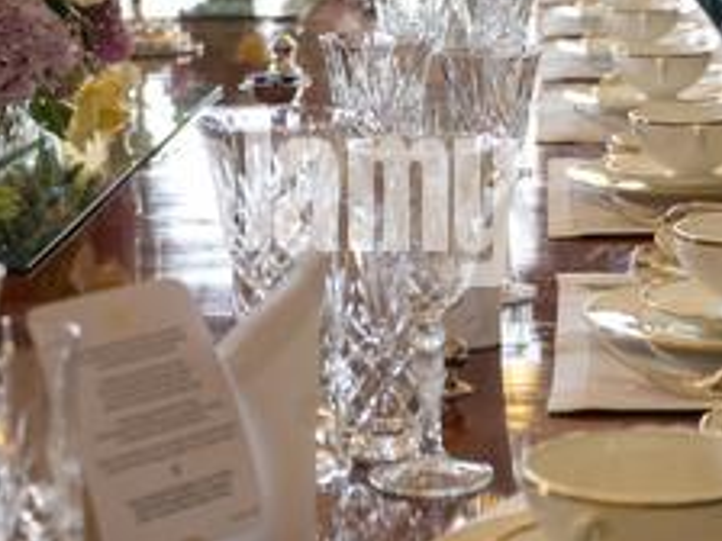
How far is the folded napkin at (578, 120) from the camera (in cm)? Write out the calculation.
Edge pixels: (534, 118), (623, 119)
True size ≈ 10.8 cm
Apparent size = √((623 − 534)² + (119 − 118)²) = 89 px
Focal length ≈ 2310 px
Distance = focal length × true size / apparent size = 2310 × 10.8 / 89 = 280.3 cm
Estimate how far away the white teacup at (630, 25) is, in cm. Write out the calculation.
Edge pixels: (590, 23), (677, 25)
True size ≈ 13.1 cm
Apparent size = √((677 − 590)² + (25 − 23)²) = 87 px
Distance = focal length × true size / apparent size = 2310 × 13.1 / 87 = 347.8 cm
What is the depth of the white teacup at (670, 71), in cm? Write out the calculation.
Edge pixels: (617, 70), (712, 52)
True size ≈ 12.3 cm
Apparent size = √((712 − 617)² + (70 − 52)²) = 97 px
Distance = focal length × true size / apparent size = 2310 × 12.3 / 97 = 292.9 cm
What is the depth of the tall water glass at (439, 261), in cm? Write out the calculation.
Edge pixels: (423, 136), (423, 501)
True size ≈ 22.3 cm
Apparent size = 501 − 136 = 365 px
Distance = focal length × true size / apparent size = 2310 × 22.3 / 365 = 141.1 cm
